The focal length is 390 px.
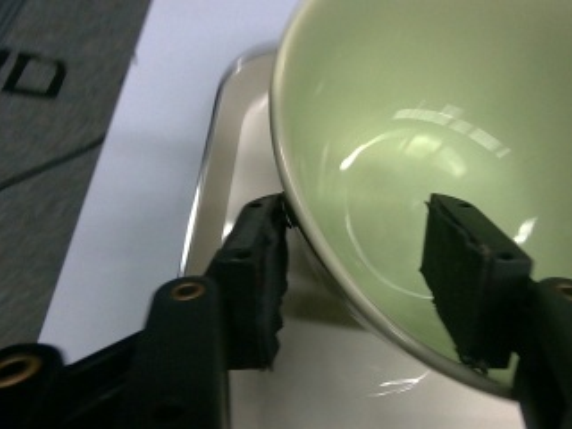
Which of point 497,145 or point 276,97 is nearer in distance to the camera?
point 276,97

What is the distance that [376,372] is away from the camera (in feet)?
0.407

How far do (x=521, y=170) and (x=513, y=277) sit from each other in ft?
0.294

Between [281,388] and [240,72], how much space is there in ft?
0.362

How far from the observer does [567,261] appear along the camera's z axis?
11.1cm

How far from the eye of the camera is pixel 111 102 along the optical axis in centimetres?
88.9

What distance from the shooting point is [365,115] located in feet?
0.422

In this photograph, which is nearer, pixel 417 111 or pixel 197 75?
pixel 417 111

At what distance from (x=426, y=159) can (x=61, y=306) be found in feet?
0.431

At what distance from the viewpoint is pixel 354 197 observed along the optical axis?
137 mm

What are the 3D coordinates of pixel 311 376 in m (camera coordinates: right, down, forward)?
(0.008, 0.051, 0.122)

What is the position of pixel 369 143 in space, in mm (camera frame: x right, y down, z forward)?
(30, -25, 137)

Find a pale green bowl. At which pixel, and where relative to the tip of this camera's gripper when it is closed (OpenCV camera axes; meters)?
(496, 133), offset (0.061, -0.039, 0.029)

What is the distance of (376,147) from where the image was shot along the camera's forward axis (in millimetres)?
138

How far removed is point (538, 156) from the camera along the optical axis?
5.30 inches

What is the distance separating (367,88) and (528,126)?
0.066 m

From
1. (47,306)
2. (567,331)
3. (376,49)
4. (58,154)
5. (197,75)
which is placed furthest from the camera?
(58,154)

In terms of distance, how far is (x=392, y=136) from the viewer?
14.0 centimetres

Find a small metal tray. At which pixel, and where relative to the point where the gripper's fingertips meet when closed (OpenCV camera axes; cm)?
(227, 133), offset (-4.0, -3.7, 3.2)
